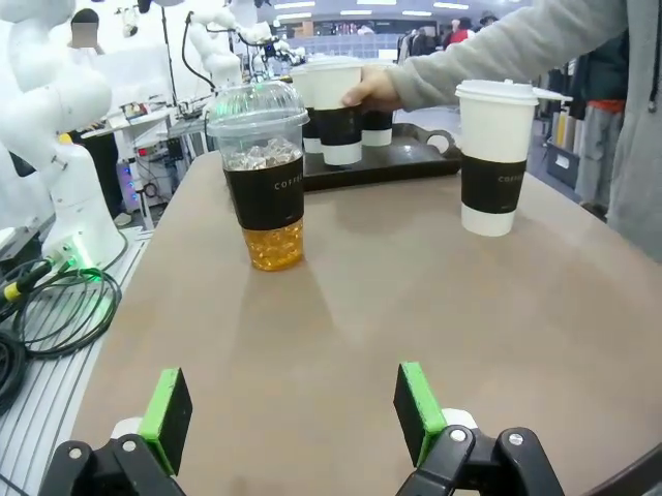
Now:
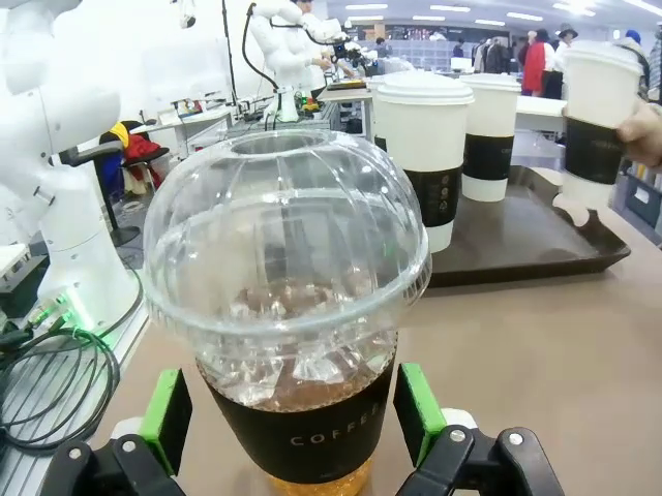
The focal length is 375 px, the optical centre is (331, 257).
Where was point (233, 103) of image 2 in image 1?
[173, 105]
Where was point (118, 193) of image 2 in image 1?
hidden
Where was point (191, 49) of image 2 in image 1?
[135, 56]
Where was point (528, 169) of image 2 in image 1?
[411, 125]
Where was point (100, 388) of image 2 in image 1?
[106, 304]
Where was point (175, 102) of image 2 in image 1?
[123, 106]
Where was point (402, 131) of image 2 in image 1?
[309, 95]
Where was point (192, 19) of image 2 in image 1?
[135, 28]
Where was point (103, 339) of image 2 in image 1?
[104, 271]
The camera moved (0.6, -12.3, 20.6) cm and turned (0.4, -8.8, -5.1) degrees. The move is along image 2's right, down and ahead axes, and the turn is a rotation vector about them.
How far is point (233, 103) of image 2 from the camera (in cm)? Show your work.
In image 1: (173, 105)
Lens distortion: too large to triangulate
Depth ≈ 220.9 cm
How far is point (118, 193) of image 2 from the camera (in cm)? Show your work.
In image 1: hidden, so can't triangulate
Depth ≈ 294.0 cm
